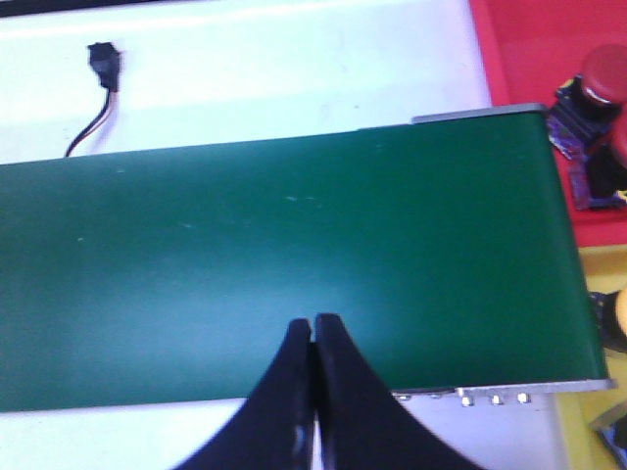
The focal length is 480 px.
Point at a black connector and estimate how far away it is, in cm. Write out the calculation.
Pixel: (103, 54)
Endpoints: (104, 43), (104, 87)
Span in pixels = 87 - 43 = 44 px
True span ≈ 3.6 cm
Depth = focal length * true span / span in pixels = 480 * 3.6 / 44 = 39.3 cm
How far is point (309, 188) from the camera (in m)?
0.279
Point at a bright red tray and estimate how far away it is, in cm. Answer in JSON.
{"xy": [536, 41], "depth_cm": 37.5}
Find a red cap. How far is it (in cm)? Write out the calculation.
Pixel: (603, 70)
Endpoints: (604, 45), (604, 99)
Span in pixels = 99 - 45 = 54 px
True span ≈ 3.3 cm
Depth = focal length * true span / span in pixels = 480 * 3.3 / 54 = 29.3 cm
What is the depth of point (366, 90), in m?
0.376
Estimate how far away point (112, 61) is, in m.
0.389
